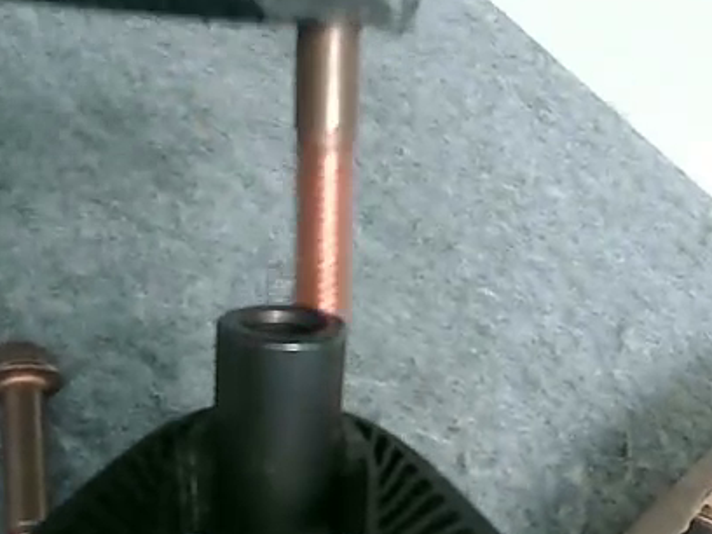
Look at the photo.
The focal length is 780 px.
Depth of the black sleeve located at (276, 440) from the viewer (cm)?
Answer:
10.9
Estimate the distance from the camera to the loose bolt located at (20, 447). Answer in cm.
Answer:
17.5
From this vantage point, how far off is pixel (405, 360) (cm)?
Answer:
25.2
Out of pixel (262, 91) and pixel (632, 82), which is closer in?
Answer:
pixel (262, 91)
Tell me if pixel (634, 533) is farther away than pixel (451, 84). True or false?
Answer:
false
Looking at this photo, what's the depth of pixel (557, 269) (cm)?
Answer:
32.1
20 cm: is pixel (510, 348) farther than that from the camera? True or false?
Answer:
true
